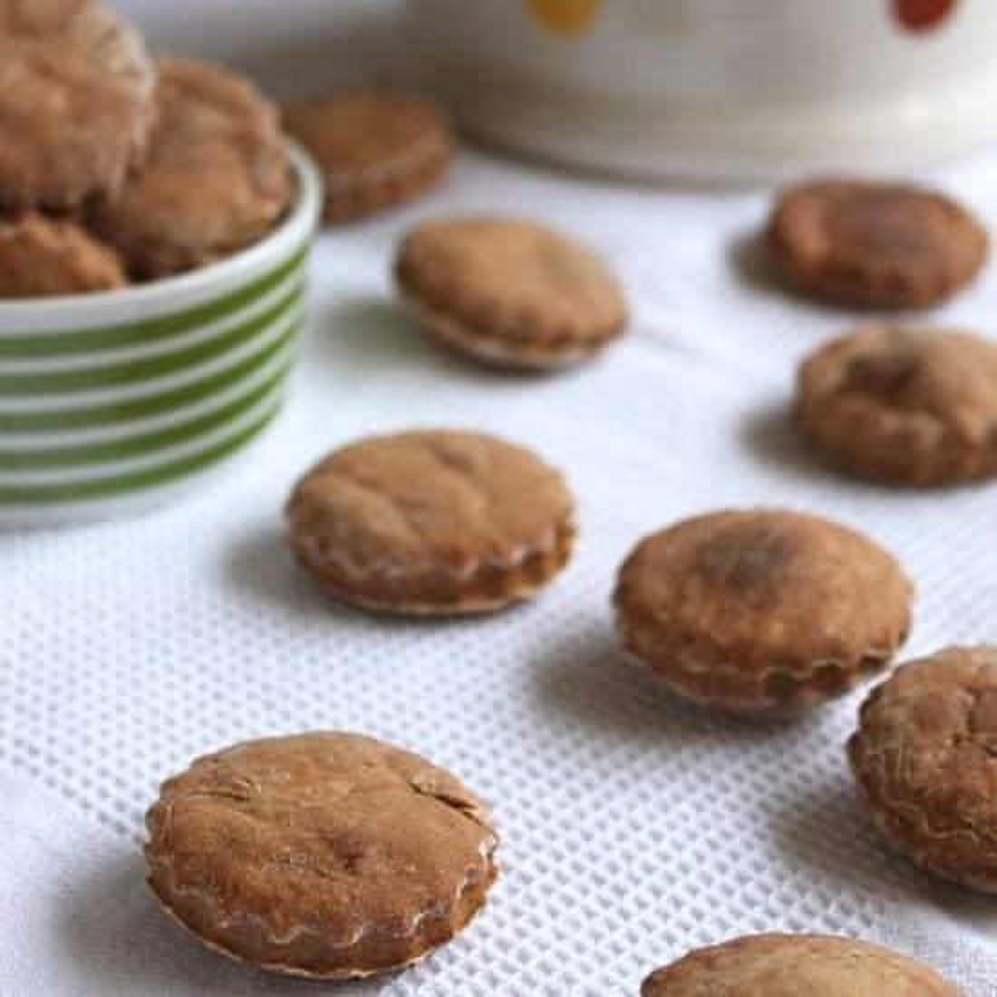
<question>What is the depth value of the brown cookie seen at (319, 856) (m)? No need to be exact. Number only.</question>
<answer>0.34</answer>
